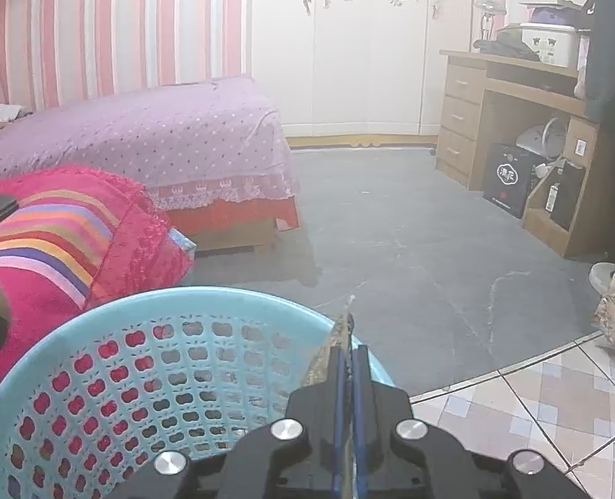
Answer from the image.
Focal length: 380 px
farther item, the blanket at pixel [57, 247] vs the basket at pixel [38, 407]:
the blanket
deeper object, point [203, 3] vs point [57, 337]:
point [203, 3]
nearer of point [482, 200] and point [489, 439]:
point [489, 439]
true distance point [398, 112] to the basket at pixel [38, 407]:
2.7 metres
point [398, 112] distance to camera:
2.5 metres
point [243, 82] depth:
1.9 metres
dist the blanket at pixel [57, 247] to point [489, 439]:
0.8 metres
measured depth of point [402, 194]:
1.8 metres
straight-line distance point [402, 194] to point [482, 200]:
0.4 metres
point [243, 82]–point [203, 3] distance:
1.3 metres
